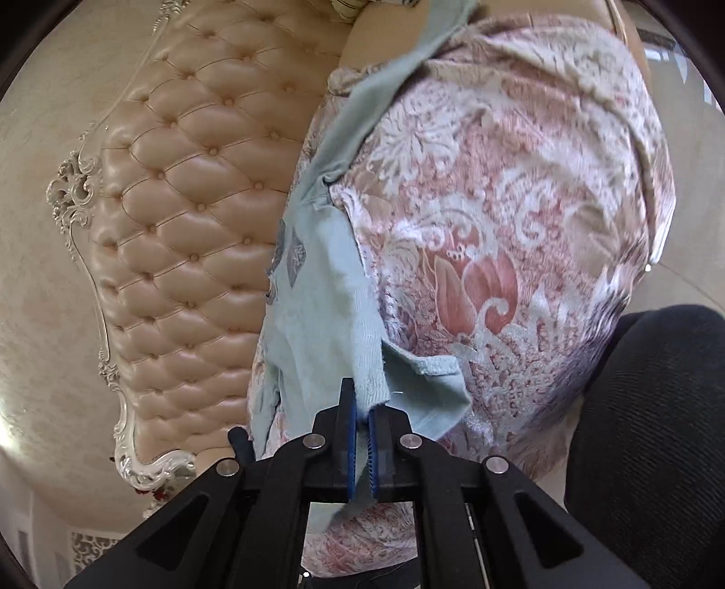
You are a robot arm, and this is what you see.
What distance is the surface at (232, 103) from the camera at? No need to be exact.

Depth: 48 centimetres.

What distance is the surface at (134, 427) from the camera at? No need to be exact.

Depth: 83 centimetres.

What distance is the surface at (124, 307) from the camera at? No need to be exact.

Depth: 61 centimetres.

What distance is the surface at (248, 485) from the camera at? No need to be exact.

Depth: 6 centimetres.

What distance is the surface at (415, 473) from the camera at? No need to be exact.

Depth: 7 centimetres.

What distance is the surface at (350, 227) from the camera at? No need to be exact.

Depth: 26 centimetres.

